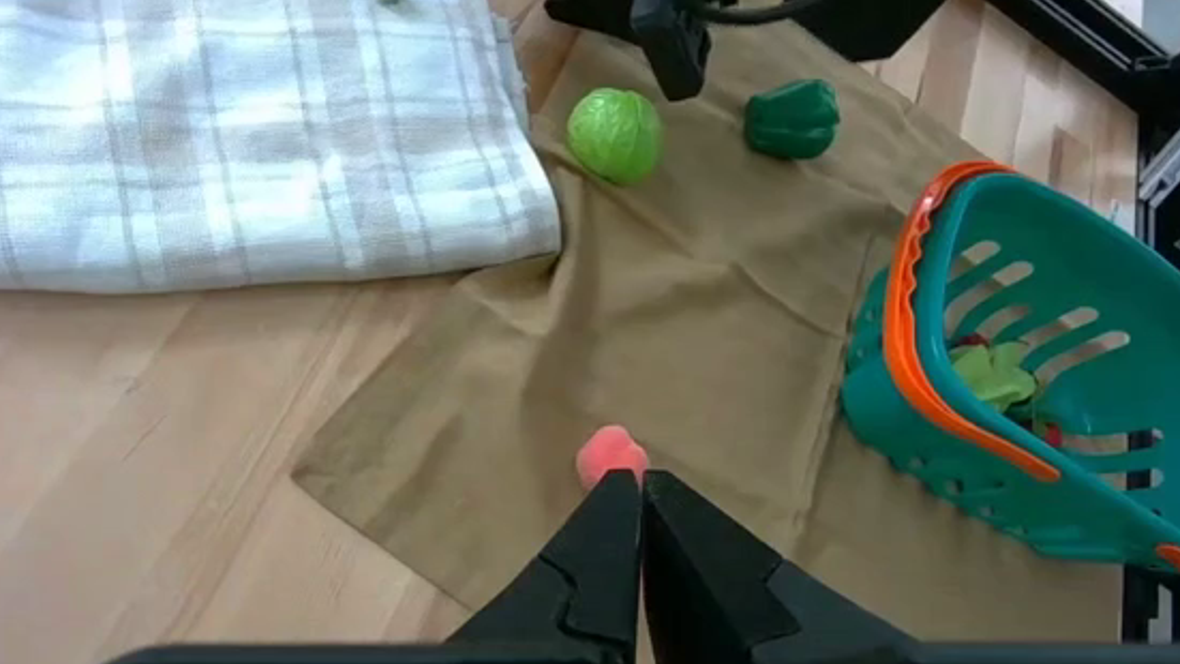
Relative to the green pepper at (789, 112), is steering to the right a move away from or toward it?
Toward
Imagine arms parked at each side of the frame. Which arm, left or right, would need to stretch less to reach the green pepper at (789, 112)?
Right
